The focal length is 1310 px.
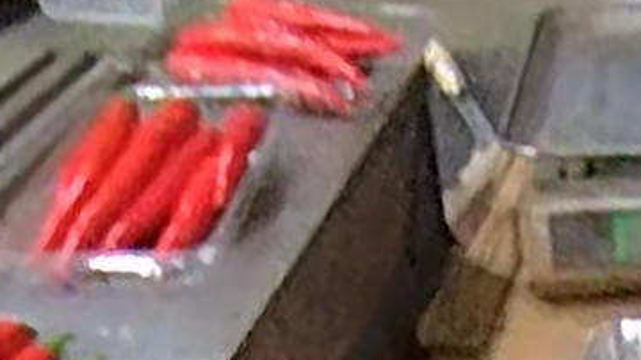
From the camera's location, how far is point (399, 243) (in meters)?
0.783

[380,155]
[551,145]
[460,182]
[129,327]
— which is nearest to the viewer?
[129,327]

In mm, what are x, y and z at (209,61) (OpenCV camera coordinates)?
(-68, -73, 830)

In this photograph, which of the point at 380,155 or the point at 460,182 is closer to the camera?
the point at 380,155

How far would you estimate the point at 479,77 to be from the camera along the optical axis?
115.4 cm

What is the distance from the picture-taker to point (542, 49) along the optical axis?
0.949 metres

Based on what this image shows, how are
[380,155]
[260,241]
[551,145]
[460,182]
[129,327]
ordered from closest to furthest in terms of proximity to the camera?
[129,327] → [260,241] → [380,155] → [551,145] → [460,182]

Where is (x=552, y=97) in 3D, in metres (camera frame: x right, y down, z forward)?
(0.159, -0.057, 0.893)

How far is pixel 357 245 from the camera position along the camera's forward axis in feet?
2.326

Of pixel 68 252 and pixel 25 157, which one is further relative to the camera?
pixel 25 157

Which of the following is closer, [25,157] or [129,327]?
[129,327]

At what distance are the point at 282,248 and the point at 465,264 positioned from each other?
254mm

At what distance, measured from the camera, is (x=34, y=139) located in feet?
2.567

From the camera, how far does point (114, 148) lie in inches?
27.32

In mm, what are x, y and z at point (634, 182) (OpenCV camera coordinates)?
(197, 1, 810)

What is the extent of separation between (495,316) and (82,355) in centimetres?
35.9

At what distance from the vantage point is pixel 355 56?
2.557ft

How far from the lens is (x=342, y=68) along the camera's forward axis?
0.773m

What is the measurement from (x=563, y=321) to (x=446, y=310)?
0.251 ft

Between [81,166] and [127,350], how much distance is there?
142 mm

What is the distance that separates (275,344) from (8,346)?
12.9 centimetres

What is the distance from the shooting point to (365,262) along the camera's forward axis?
72.7cm

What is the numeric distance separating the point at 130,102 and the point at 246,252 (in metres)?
0.131
